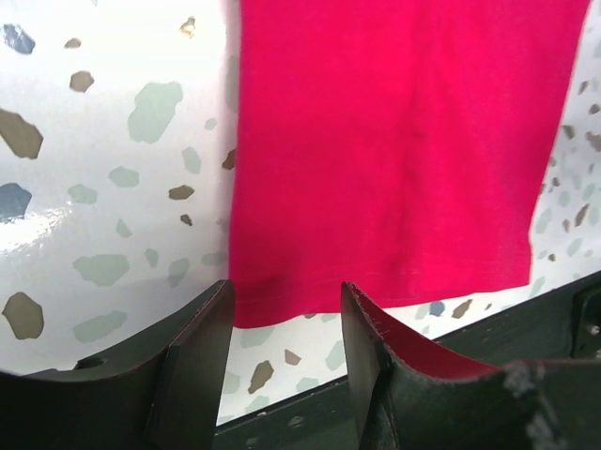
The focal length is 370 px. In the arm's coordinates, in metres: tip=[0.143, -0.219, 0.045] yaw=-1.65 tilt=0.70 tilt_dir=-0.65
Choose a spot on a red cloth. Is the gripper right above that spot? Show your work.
Red cloth: at (399, 121)
Spot straight below the gripper: (262, 264)
Error right in the image ≈ 0.077 m
Error up in the image ≈ 0.067 m
Image right, in the arm's axes = (cos(yaw), sin(yaw)) = (cos(-1.65), sin(-1.65)) = (-0.079, -0.997)
Image up, in the arm's axes = (-sin(yaw), cos(yaw)) = (0.997, -0.079)
Move = error right × image right + error up × image up = 0.077 × (-0.079, -0.997) + 0.067 × (0.997, -0.079) = (0.061, -0.082) m
New position = tip + move = (0.143, -0.219) + (0.061, -0.082) = (0.204, -0.301) m
Length of the move = √(0.061² + (-0.082)²) = 0.102 m
Lined up (within 0.02 m)? 0.102 ≥ 0.02, so no
